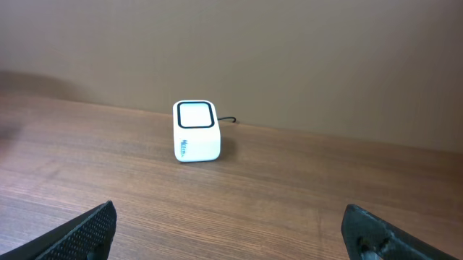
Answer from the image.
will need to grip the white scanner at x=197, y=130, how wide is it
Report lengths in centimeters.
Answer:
8.8cm, roughly.
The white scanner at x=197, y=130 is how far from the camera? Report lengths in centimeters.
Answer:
The depth is 44.9cm.
